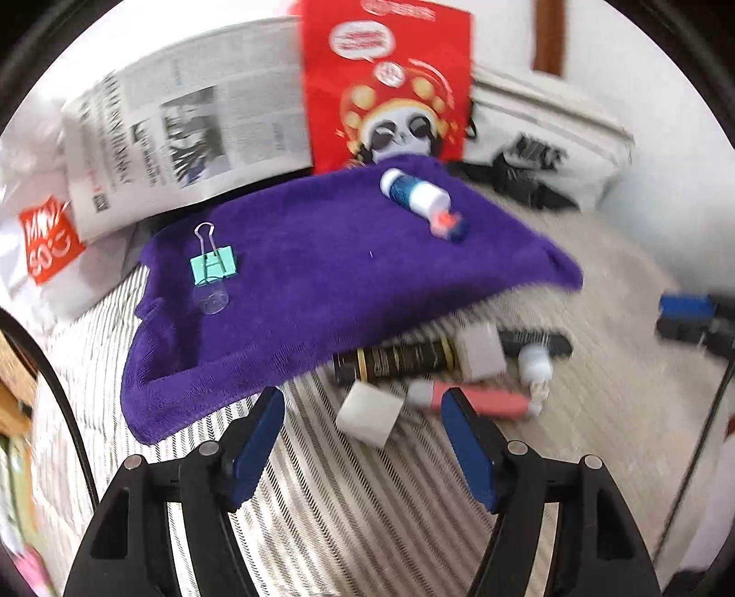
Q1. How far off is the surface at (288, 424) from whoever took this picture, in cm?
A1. Roughly 15.7 centimeters.

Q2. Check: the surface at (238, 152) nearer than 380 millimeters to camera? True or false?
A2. True.

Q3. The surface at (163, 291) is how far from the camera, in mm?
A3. Roughly 190 millimeters.

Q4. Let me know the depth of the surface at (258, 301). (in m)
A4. Roughly 0.213 meters.

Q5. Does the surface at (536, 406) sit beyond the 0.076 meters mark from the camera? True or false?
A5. True.

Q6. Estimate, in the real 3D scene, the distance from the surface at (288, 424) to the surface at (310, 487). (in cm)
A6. Roughly 4.1 centimeters.

